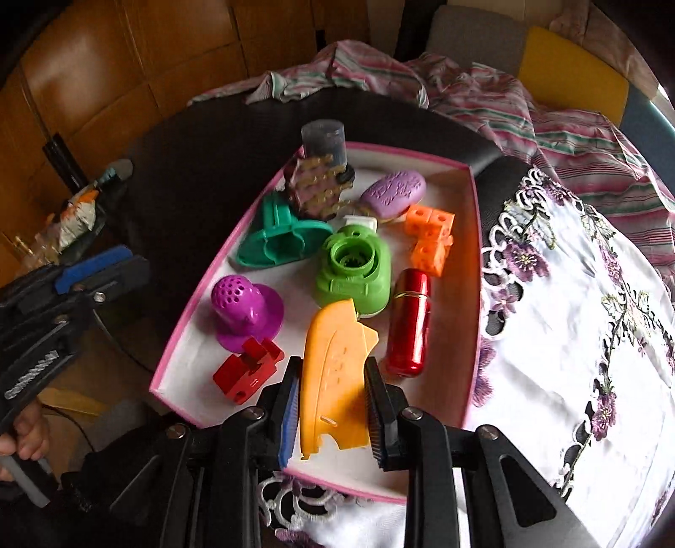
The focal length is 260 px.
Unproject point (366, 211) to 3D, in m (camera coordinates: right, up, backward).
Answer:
(0.030, 0.070, -0.209)

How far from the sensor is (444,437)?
0.063 metres

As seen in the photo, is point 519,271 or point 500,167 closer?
point 519,271

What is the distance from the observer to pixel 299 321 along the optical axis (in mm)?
182

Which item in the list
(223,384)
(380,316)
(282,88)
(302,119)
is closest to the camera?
(223,384)

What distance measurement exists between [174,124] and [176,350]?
687 millimetres

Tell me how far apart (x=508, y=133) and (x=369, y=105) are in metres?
0.303

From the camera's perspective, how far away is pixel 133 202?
31.0 centimetres

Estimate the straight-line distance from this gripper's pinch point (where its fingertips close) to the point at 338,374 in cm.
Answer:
2.8

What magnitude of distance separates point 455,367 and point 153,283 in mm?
277

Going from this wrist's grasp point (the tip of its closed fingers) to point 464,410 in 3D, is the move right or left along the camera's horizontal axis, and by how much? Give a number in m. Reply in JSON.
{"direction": "right", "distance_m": 0.070}

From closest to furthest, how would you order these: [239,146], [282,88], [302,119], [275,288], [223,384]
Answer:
[223,384]
[275,288]
[239,146]
[302,119]
[282,88]

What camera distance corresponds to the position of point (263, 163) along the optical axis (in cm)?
30.2

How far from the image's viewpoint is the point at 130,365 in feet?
0.600

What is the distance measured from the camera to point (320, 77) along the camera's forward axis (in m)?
0.462

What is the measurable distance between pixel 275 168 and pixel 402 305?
24.2 cm

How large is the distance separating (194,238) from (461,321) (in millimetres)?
261

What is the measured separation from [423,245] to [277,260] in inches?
4.48

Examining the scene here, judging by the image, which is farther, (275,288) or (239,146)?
(239,146)

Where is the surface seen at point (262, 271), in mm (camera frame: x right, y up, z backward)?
(-57, 19, -207)

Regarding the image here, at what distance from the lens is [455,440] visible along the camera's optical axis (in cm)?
6.8

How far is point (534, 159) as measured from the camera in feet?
1.201

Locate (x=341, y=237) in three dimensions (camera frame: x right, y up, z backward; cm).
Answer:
(0.7, 3.9, -17.1)

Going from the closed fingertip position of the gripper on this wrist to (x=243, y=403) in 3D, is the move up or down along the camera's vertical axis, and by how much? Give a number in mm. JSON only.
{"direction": "down", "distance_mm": 35}

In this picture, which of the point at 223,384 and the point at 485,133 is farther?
the point at 485,133

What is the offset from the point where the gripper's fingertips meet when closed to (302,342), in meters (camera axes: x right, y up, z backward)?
(-0.021, 0.004, -0.045)

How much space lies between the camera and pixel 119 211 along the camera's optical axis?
1.020 ft
